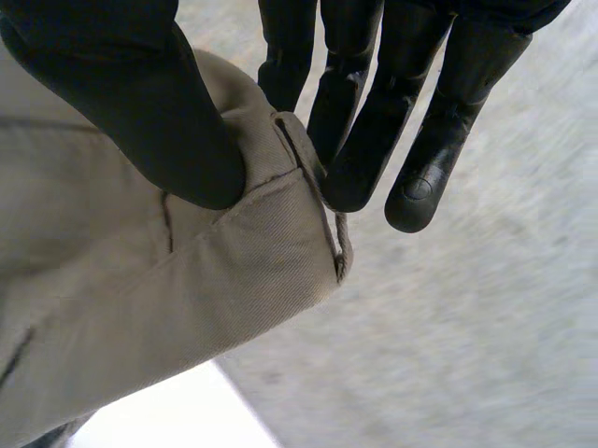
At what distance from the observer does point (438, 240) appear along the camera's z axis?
25.33 inches

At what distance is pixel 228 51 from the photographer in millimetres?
795

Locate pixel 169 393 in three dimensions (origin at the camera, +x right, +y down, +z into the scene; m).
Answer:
(-0.200, 0.274, 0.579)

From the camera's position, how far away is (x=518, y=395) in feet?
1.917

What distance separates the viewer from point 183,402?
58.5 cm

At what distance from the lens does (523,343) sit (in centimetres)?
59.1

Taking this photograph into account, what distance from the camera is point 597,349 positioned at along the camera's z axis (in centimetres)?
56.5

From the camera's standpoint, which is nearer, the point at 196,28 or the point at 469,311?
the point at 469,311

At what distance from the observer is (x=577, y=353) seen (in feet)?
1.871

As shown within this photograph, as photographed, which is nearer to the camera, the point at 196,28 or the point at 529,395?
the point at 529,395

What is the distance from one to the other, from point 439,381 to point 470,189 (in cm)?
33.1

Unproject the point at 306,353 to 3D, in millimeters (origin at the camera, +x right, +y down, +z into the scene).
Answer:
(19, 244, 677)

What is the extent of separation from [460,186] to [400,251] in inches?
6.10

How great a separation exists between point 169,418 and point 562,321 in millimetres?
629

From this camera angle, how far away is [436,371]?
2.030 ft

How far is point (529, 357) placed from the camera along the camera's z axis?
23.09 inches

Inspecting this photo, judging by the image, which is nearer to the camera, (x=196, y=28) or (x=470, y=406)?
(x=470, y=406)

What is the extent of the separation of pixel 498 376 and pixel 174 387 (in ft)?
1.730

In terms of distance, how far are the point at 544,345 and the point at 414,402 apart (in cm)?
22.8

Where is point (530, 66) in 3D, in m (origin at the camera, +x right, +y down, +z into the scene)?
(0.406, -0.267, 0.631)
